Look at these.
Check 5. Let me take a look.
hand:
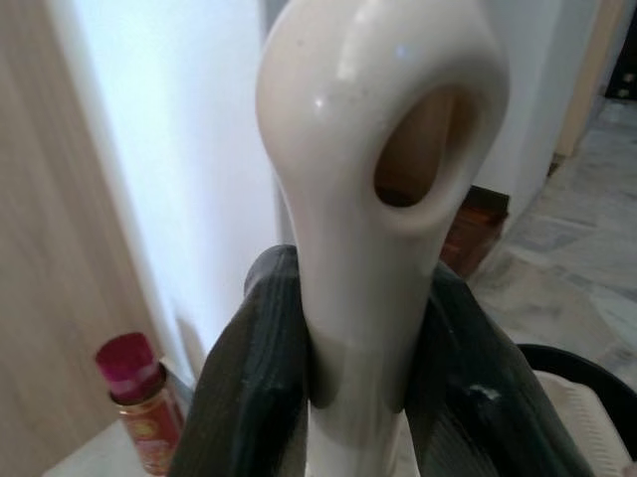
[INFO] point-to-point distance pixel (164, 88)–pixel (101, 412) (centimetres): 77
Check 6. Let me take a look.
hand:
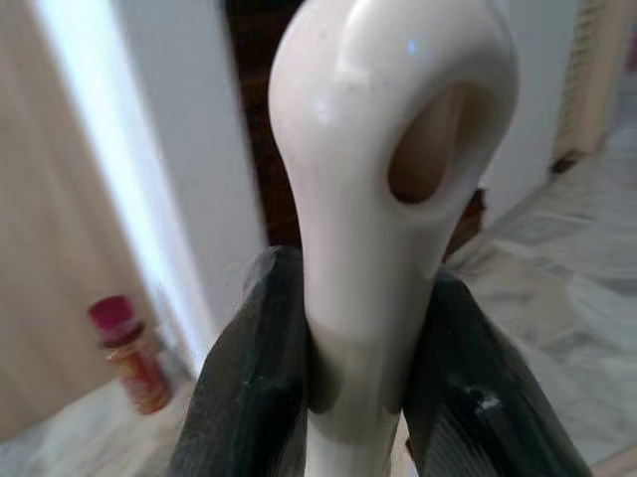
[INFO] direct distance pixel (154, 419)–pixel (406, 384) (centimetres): 106
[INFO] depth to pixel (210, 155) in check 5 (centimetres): 46
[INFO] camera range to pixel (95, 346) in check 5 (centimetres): 84
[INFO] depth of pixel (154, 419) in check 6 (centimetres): 97
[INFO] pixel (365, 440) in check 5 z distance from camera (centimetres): 8
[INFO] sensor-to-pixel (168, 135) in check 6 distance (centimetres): 59
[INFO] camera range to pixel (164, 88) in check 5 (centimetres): 46
